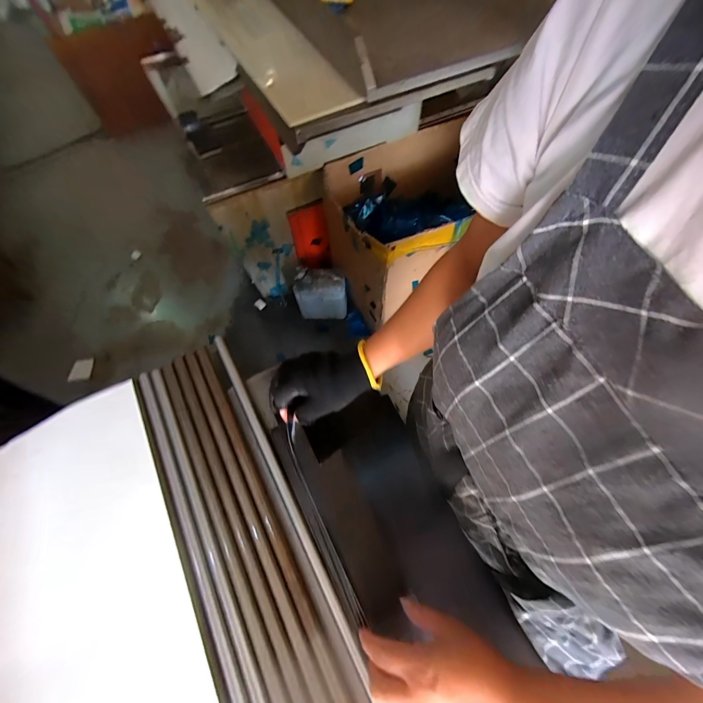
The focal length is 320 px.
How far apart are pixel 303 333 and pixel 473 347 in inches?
57.49

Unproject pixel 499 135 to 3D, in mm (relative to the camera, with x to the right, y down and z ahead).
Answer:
(97, -141, 211)

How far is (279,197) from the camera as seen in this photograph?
120.3 centimetres

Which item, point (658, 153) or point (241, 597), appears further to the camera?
point (241, 597)

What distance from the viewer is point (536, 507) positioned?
207mm

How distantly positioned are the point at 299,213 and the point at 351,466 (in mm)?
1087

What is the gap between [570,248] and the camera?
6.73 inches

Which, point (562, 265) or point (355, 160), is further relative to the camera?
point (355, 160)

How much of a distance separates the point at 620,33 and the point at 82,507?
0.701 m

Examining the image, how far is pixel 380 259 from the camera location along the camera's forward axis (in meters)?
0.959

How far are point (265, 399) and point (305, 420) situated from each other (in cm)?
10.3

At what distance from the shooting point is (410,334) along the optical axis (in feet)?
1.286

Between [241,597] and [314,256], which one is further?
[314,256]

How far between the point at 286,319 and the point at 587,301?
1572mm

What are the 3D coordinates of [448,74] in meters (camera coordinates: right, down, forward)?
(0.220, -0.628, 0.732)

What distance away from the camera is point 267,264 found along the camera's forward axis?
1.451 metres

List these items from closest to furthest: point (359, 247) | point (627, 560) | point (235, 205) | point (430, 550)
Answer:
point (627, 560)
point (430, 550)
point (359, 247)
point (235, 205)

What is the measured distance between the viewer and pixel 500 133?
210mm

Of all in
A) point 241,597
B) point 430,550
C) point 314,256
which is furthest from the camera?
point 314,256

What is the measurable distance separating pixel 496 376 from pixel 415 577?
0.355 m

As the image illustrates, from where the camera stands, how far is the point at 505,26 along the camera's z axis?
4.043 ft

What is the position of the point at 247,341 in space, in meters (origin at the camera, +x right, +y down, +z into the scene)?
(-0.534, -0.052, 1.660)

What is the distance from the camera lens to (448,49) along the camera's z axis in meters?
1.198
